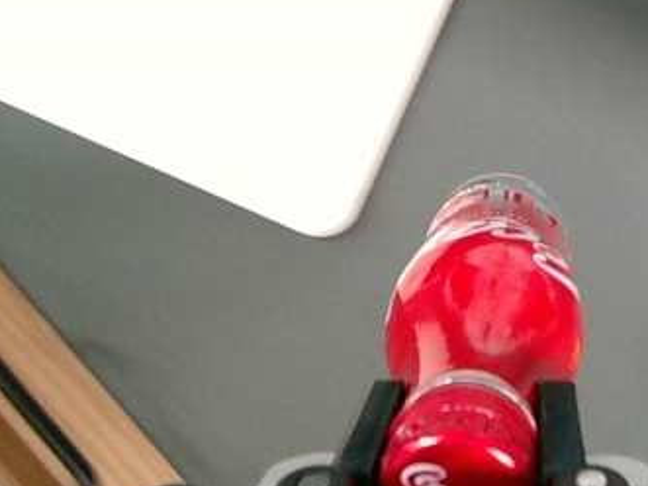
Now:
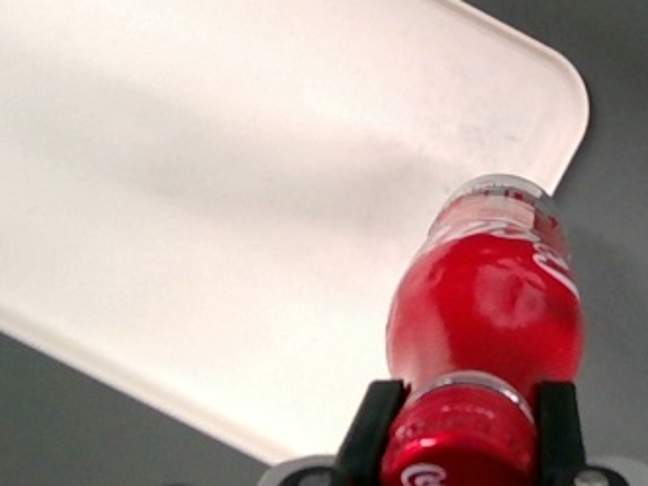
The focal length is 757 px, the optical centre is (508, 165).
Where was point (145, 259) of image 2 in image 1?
[172, 86]
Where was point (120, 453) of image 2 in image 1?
[160, 221]
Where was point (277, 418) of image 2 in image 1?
[264, 190]
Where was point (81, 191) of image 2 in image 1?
[127, 43]
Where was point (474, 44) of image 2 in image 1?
out of view
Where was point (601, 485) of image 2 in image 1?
on the gripper
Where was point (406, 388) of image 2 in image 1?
on the gripper
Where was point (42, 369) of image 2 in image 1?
[105, 166]
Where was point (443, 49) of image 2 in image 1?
out of view
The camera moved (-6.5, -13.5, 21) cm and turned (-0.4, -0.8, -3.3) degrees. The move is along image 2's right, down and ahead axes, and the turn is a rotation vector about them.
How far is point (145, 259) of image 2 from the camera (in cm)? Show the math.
In image 1: (172, 86)
Lens distortion: small
Corrected for the turn = (172, 86) rotated by (0.4, 0.8, 3.3) degrees = (190, 62)
Shift in y = 62 - 259 = -197 px
Pixels from centre = 62 - 165 = -103 px
Depth = (focal length * move down - pixels from centre * move ahead) / shift = (757 * (-13.5) - (-103) * 21) / (-197) = (-10219.5 - (-2163)) / (-197) = -8056.5 / (-197) = 40.9 cm
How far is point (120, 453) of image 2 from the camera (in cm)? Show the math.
In image 1: (160, 221)
Lens distortion: small
Corrected for the turn = (160, 221) rotated by (0.4, 0.8, 3.3) degrees = (170, 196)
Shift in y = 196 - 453 = -257 px
Pixels from centre = 196 - 165 = 31 px
Depth = (focal length * move down - pixels from centre * move ahead) / shift = (757 * (-13.5) - 31 * 21) / (-257) = (-10219.5 - 651) / (-257) = -10870.5 / (-257) = 42.3 cm
